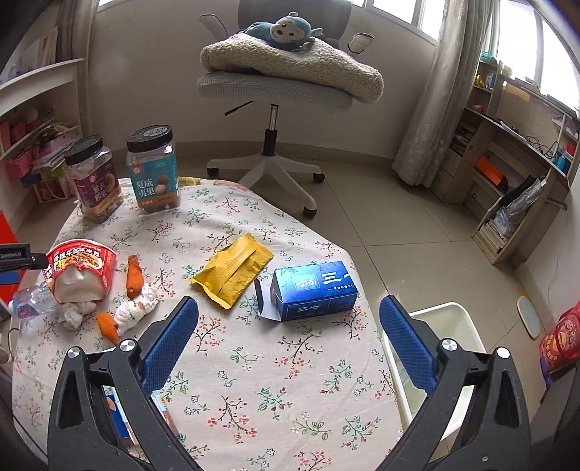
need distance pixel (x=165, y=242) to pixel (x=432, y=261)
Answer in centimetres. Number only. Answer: 97.9
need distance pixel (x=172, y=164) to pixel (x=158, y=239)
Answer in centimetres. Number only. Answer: 13.8
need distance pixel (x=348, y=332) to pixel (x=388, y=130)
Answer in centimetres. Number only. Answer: 144.5
